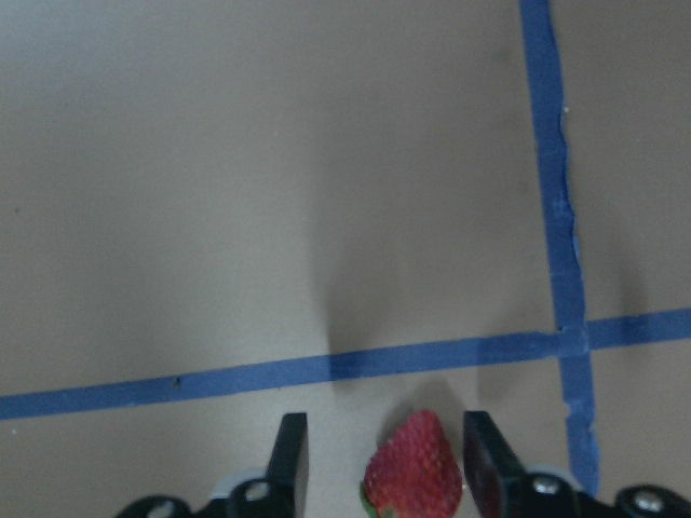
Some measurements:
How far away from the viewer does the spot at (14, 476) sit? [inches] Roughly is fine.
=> 8in
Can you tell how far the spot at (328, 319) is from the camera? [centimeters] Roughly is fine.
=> 17cm
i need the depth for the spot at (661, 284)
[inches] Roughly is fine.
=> 6in
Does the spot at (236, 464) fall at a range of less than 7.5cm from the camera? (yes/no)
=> no
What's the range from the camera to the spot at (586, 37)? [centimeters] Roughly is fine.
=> 15cm
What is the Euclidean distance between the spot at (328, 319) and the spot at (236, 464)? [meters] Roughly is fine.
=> 0.07m
